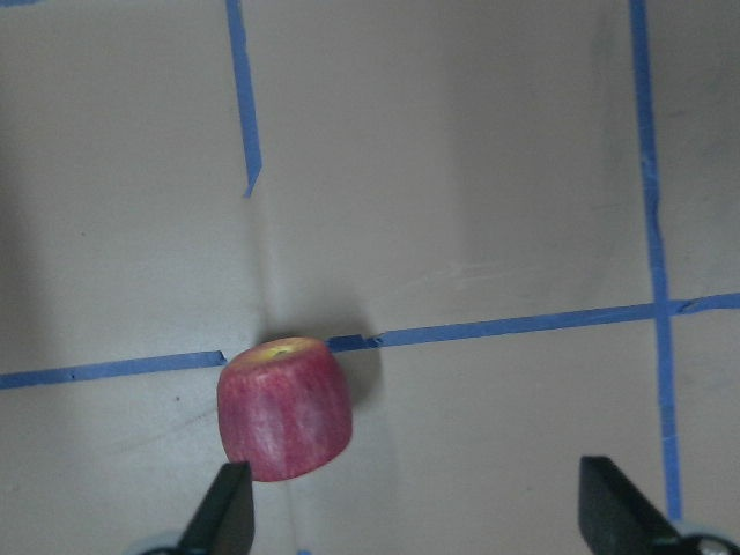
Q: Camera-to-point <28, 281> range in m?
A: 0.339
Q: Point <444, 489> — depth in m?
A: 0.350
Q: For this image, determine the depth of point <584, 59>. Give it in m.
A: 0.323
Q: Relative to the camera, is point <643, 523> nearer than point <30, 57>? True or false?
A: true
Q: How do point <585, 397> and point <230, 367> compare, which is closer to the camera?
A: point <230, 367>
